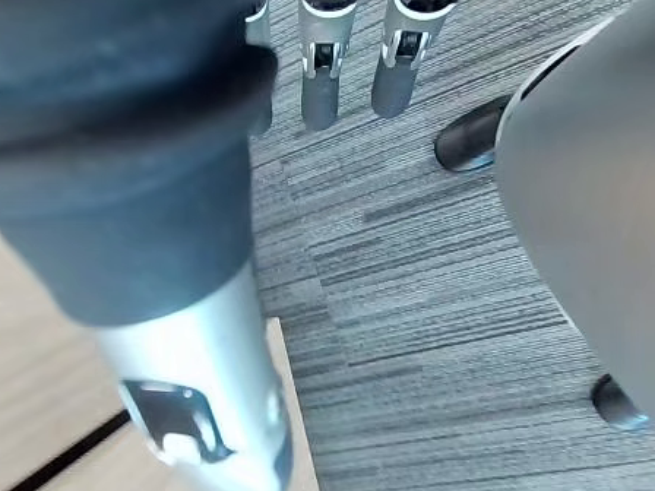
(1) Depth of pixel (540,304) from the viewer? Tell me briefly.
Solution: The estimated depth of pixel (540,304) from the camera is 57.8cm.
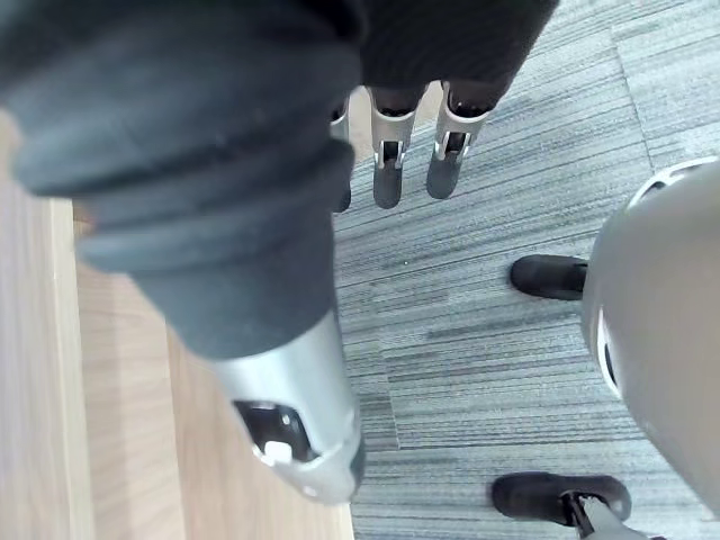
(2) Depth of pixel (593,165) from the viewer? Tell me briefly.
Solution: The estimated depth of pixel (593,165) from the camera is 52.6cm.
